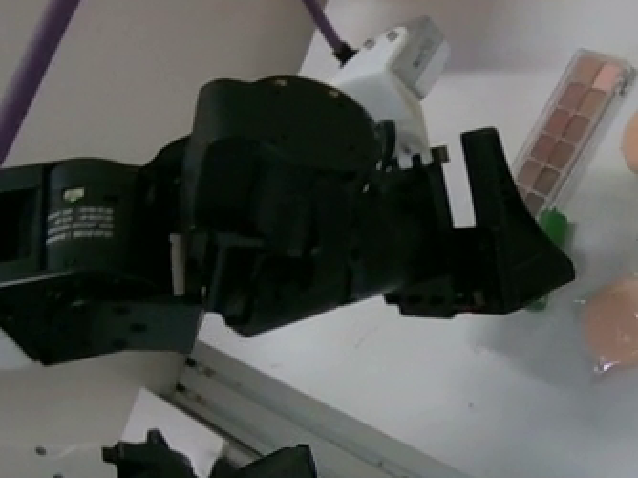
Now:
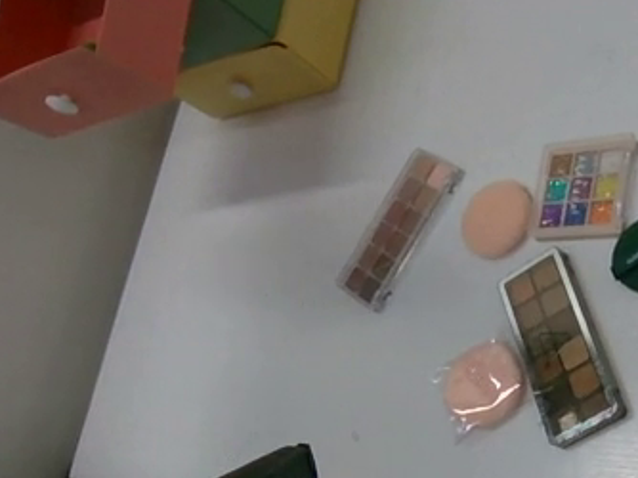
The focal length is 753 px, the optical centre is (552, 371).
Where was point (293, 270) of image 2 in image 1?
hidden
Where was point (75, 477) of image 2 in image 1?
[202, 339]
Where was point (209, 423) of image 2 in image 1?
hidden
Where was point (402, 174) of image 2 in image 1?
[564, 78]
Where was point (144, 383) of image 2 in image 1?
hidden
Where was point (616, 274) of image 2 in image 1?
out of view
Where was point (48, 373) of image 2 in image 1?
hidden
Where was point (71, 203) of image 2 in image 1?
[225, 60]
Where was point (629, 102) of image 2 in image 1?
out of view
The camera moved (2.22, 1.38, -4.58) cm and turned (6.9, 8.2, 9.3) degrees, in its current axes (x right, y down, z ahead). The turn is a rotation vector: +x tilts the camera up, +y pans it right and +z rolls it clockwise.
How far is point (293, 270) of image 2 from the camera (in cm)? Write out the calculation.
In image 1: hidden, so can't triangulate
Depth ≈ 65.8 cm
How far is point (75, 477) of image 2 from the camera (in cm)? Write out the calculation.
In image 1: (202, 339)
Lens distortion: too large to triangulate
Depth ≈ 75.7 cm
